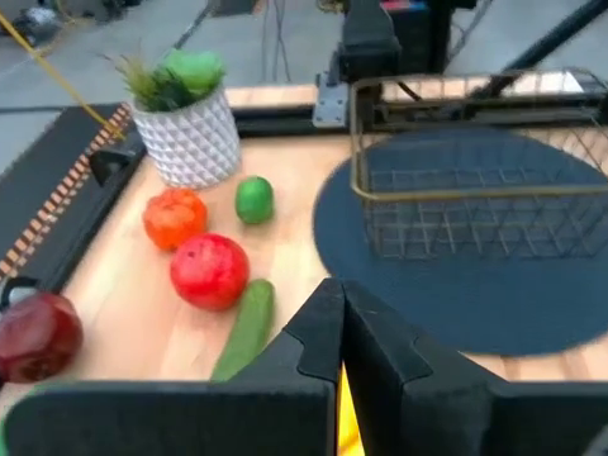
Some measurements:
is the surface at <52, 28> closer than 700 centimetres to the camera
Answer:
Yep
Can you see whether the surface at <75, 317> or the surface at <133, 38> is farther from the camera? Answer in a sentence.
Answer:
That's the surface at <133, 38>.
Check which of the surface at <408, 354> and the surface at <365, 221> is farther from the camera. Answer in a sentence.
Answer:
The surface at <365, 221> is further away.
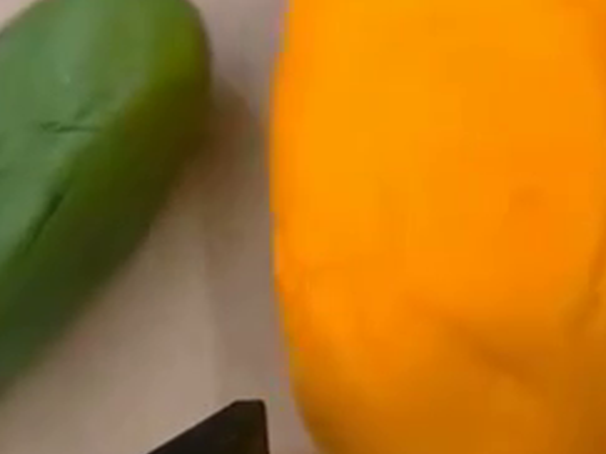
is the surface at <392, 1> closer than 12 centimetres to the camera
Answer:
Yep
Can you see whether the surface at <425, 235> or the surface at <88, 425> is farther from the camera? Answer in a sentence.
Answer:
That's the surface at <88, 425>.
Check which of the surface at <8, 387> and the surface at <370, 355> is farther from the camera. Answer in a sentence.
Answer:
The surface at <8, 387> is further away.
